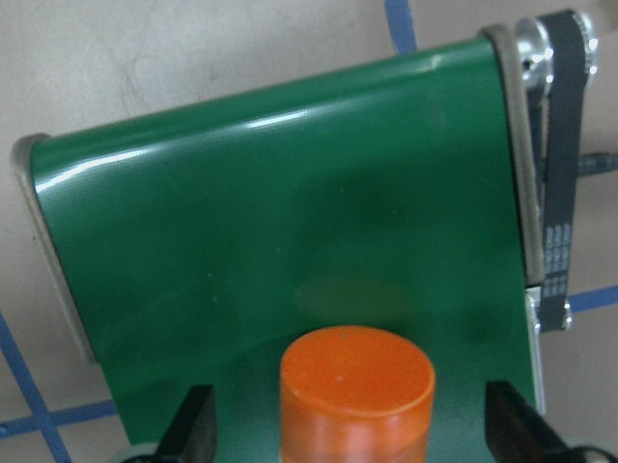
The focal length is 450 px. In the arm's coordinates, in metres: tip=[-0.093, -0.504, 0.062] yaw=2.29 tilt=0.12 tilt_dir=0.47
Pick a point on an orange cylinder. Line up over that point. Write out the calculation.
Orange cylinder: at (357, 395)
Spot straight below the gripper: (346, 393)
Gap right in the picture ≈ 0.002 m
Gap up in the picture ≈ 0.018 m
Picture right, in the arm's axes = (cos(yaw), sin(yaw)) = (cos(2.29), sin(2.29)) = (-0.659, 0.752)
Picture up, in the arm's axes = (-sin(yaw), cos(yaw)) = (-0.752, -0.659)
Move = gap right × picture right + gap up × picture up = 0.002 × (-0.659, 0.752) + 0.018 × (-0.752, -0.659) = (-0.015, -0.010) m
Goal = tip + move = (-0.093, -0.504) + (-0.015, -0.010) = (-0.108, -0.514) m
Distance to move = √((-0.015)² + (-0.010)²) = 0.018 m
Lined up already (within 0.02 m)? 0.018 < 0.02, so yes
